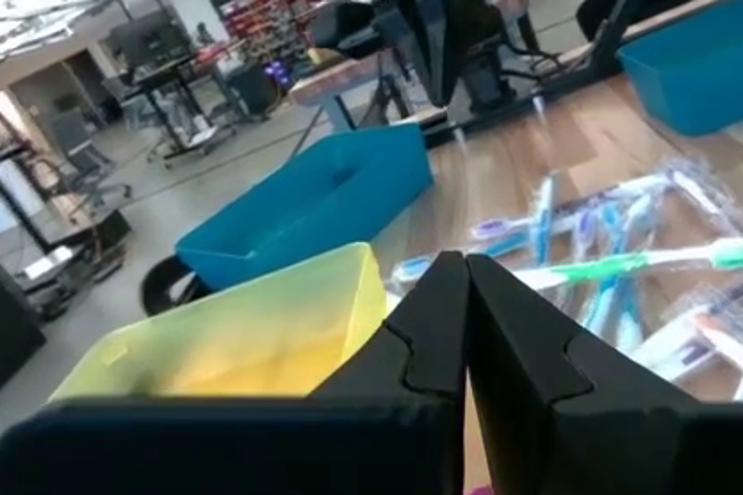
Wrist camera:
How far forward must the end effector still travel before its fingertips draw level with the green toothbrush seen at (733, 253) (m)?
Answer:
Roughly 0.204 metres
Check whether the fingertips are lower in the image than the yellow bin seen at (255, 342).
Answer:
No
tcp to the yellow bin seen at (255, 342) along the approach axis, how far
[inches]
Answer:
Roughly 12.6 inches
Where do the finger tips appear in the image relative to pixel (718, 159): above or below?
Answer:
Below
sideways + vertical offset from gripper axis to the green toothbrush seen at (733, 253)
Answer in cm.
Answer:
Right by 17.2 centimetres, then down by 9.4 centimetres
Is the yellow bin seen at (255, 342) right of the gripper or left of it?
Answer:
Left
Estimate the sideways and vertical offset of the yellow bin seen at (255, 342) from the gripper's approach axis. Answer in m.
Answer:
Left by 0.150 metres, then down by 0.236 metres
